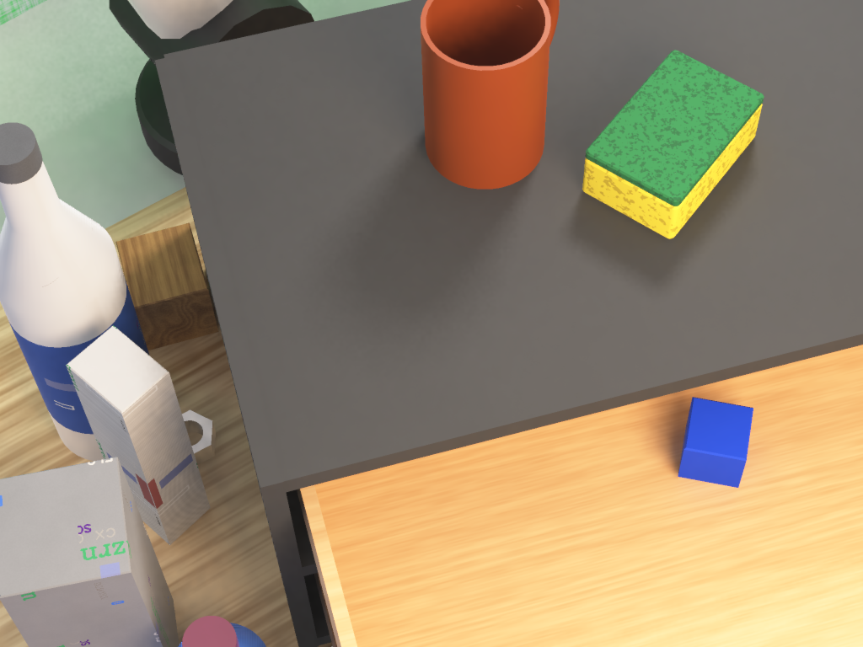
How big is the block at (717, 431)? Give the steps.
Actual span ≈ 4.8 cm
Edge pixels: (709, 482), (723, 403)
Span in pixels = √((723 − 709)² + (482 − 403)²) = 80 px
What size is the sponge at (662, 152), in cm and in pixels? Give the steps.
Actual span ≈ 10.2 cm
Edge pixels: (617, 209), (725, 75)
Span in pixels = √((725 − 617)² + (209 − 75)²) = 172 px
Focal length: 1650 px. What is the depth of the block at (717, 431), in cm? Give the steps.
Depth = focal length × actual span / span in pixels = 1650 × 4.8 / 80 = 99.0 cm
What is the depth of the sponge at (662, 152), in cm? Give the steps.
Depth = focal length × actual span / span in pixels = 1650 × 10.2 / 172 = 97.8 cm
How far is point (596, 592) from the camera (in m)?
0.943
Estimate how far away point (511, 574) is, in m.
0.951
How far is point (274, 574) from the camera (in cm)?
108.9
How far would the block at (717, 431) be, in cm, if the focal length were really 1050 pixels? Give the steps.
Depth = focal length × actual span / span in pixels = 1050 × 4.8 / 80 = 63.0 cm
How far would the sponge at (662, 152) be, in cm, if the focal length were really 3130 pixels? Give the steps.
Depth = focal length × actual span / span in pixels = 3130 × 10.2 / 172 = 185.6 cm
